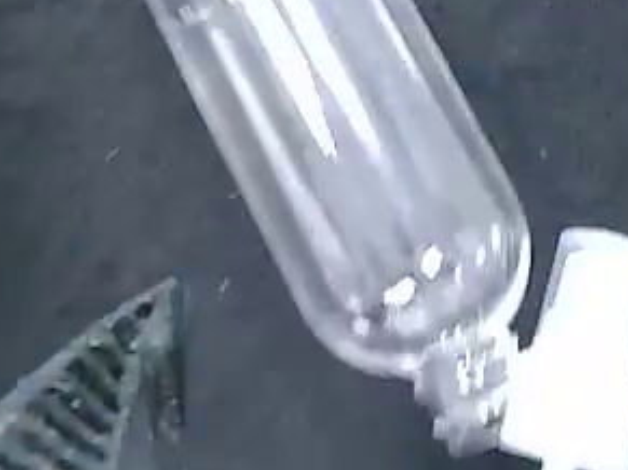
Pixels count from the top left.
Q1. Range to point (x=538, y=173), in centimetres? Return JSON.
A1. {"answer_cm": 19.5}

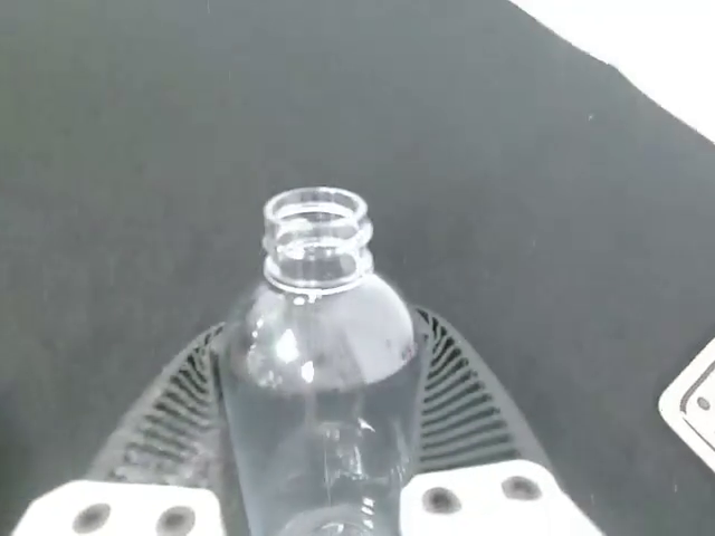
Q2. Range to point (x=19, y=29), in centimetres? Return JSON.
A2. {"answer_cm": 25.8}

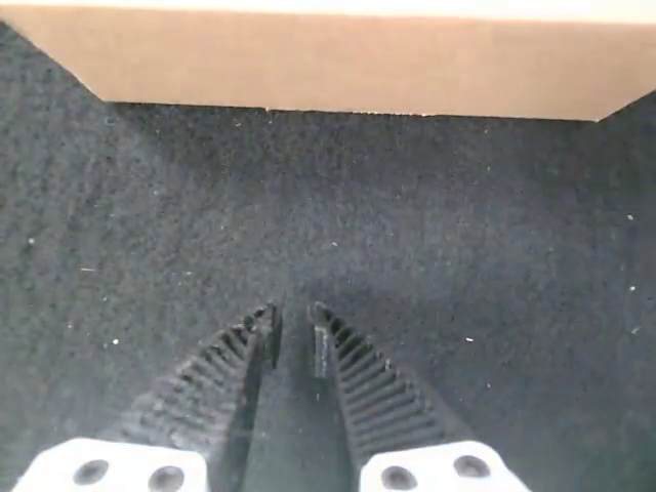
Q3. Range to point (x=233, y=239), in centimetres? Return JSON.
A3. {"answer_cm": 15.4}

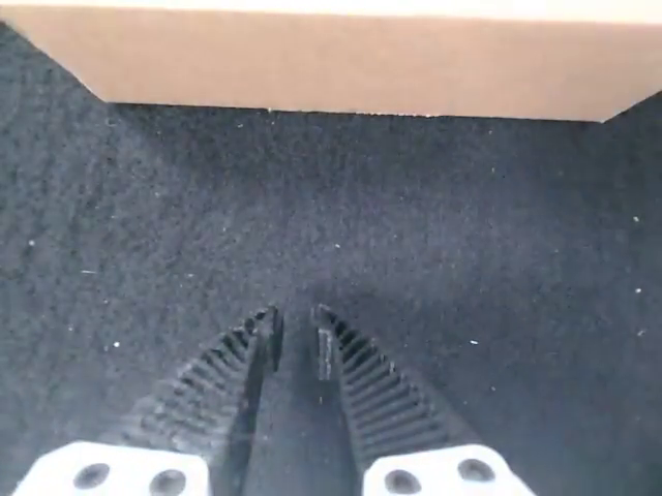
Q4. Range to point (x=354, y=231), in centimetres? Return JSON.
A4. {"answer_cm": 15.1}

